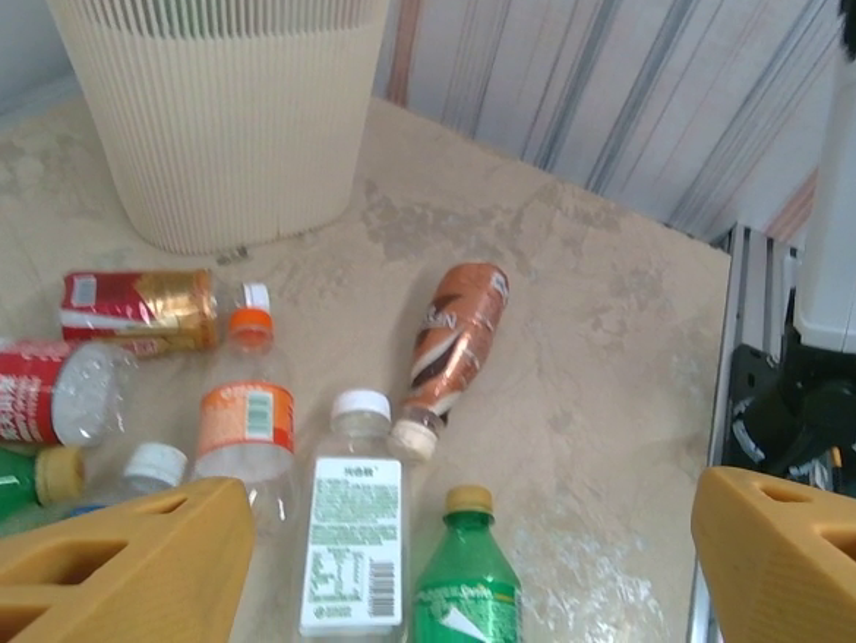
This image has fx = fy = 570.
Q: Should the arm shift up or down, in the image from its camera, to be aimed at the wastebasket?
A: Up
Q: Should the arm shift up or down, in the image from its camera, to be aimed at the green bottle located at (470,585)?
A: Down
